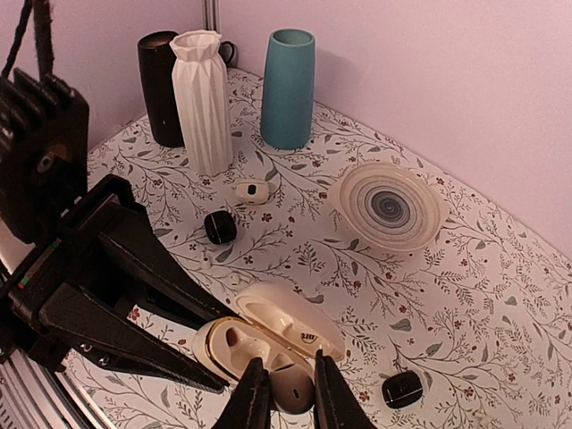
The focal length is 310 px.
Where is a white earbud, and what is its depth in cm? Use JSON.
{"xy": [290, 382], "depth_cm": 8.2}
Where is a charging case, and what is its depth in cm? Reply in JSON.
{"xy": [282, 330], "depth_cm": 11.7}
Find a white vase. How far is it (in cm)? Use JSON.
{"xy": [199, 71], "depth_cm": 36.1}
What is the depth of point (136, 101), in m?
0.651
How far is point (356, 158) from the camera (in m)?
0.573
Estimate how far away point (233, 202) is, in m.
0.492
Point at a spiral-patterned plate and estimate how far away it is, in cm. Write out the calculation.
Location: (390, 207)
Opposite edges: (347, 173), (431, 239)
Apparent span = √((431 - 347)² + (239 - 173)²) = 107 px
Real span ≈ 18.2 cm
Depth = focal length × real span / apparent span = 310 × 18.2 / 107 = 52.7 cm
